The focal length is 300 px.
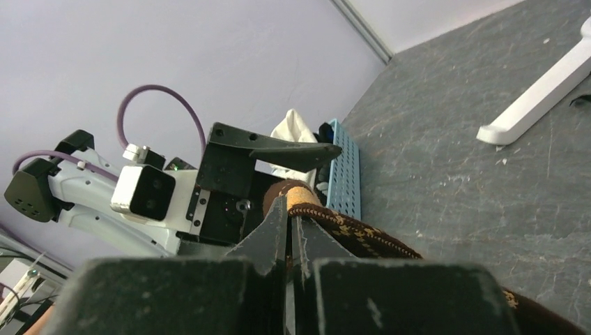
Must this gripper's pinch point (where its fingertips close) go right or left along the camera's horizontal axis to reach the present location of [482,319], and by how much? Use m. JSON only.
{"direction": "right", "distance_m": 0.020}

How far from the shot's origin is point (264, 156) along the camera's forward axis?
0.840 ft

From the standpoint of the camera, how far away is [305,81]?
0.886 metres

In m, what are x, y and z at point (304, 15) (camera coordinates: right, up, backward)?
(0.031, 0.443, -0.866)

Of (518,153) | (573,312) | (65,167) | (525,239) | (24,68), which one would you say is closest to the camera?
(573,312)

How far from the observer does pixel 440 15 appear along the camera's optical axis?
0.714 metres

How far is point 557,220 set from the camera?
265 mm

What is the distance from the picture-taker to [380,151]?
22.86 inches

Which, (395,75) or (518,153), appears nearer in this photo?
(518,153)

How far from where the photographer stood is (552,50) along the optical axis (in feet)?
1.337

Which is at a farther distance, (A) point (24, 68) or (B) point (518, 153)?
(A) point (24, 68)

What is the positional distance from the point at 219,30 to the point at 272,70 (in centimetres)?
17.1

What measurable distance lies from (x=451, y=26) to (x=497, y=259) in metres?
0.634

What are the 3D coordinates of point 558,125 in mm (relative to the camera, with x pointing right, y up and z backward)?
(288, 46, -325)

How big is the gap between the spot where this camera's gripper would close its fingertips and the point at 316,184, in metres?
0.353

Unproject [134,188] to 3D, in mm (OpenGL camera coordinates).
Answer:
(-125, -15, -236)

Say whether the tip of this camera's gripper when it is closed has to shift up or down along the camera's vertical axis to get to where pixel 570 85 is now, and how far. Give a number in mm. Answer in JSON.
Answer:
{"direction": "up", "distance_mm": 110}

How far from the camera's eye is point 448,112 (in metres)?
0.494

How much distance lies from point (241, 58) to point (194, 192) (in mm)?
648

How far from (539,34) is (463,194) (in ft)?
0.986

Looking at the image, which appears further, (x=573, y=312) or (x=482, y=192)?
(x=482, y=192)

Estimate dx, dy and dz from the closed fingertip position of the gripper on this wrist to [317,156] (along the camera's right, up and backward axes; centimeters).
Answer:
(2.1, 2.6, -9.8)

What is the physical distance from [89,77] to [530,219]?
2.810ft

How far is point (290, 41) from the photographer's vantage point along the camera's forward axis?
86.0 cm

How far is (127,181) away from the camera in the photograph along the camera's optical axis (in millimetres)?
242

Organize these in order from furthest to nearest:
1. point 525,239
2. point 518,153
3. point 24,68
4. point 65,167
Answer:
1. point 24,68
2. point 65,167
3. point 518,153
4. point 525,239

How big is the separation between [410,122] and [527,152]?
0.247 m
